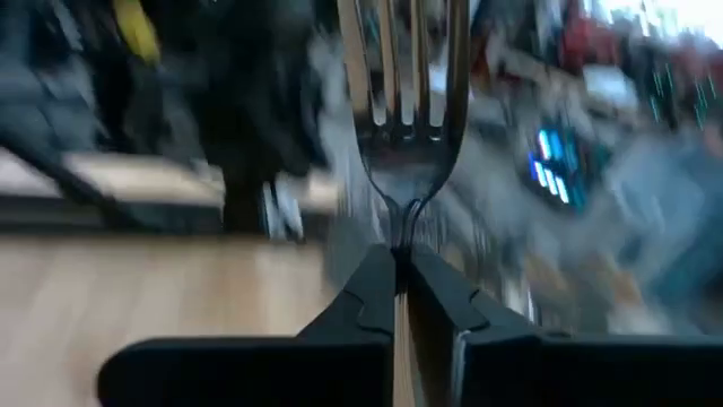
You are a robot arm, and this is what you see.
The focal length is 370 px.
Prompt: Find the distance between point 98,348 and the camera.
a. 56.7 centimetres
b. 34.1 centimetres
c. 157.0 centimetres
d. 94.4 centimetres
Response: b

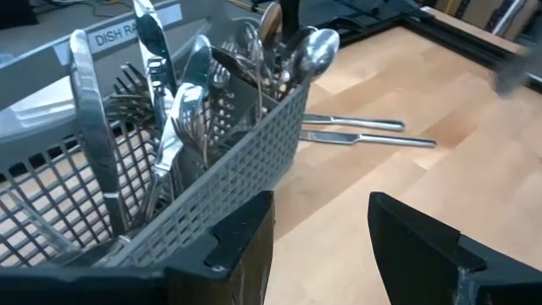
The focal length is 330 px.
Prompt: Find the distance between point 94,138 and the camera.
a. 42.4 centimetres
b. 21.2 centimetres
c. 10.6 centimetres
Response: b

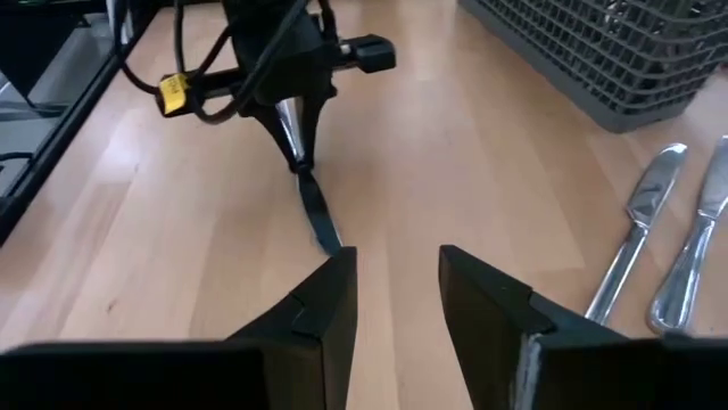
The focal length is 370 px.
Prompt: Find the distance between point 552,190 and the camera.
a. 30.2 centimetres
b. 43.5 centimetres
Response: a

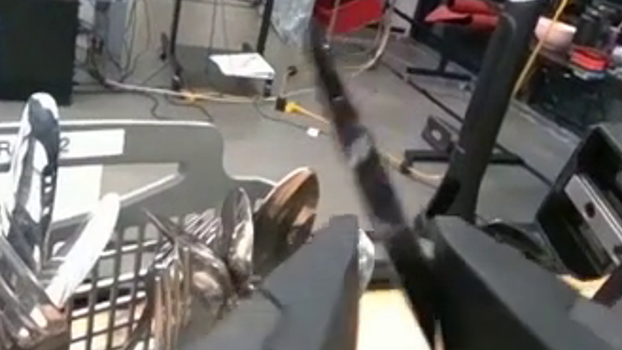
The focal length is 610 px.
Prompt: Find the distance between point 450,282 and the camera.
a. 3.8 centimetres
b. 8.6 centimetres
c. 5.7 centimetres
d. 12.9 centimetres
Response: b

